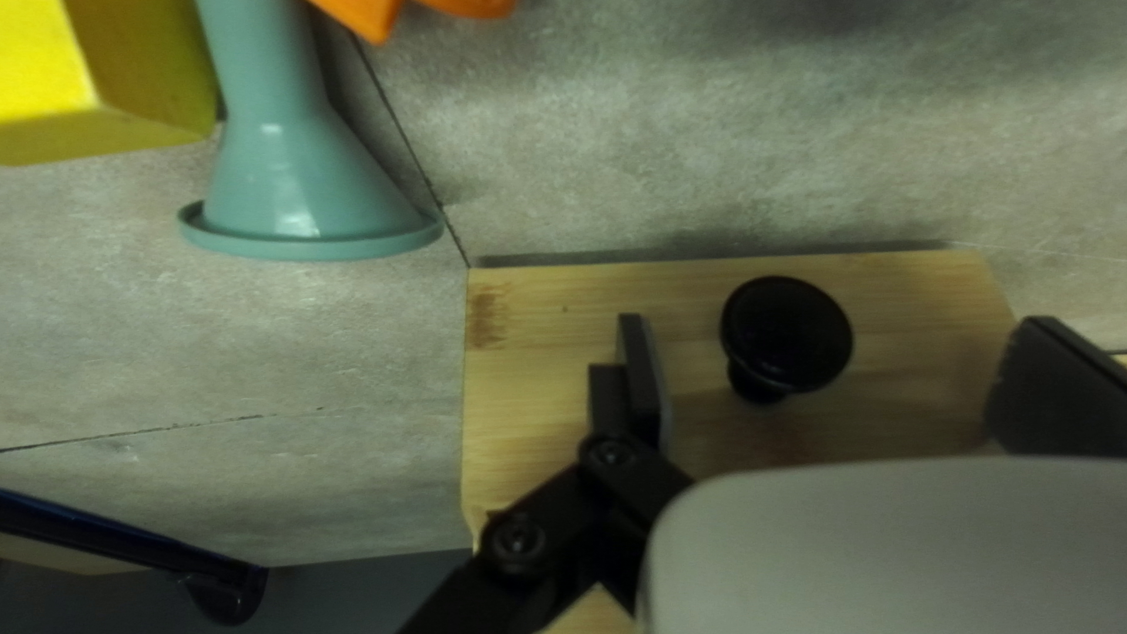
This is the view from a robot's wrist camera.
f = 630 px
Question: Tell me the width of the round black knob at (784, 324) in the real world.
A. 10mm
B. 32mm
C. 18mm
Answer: B

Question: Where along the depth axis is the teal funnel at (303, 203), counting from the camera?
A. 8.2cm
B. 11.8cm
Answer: B

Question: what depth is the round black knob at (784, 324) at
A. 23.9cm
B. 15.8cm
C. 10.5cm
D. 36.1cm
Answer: B

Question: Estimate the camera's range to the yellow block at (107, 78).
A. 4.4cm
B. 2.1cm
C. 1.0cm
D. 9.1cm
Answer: D

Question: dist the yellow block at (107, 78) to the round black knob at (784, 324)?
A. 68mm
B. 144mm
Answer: B

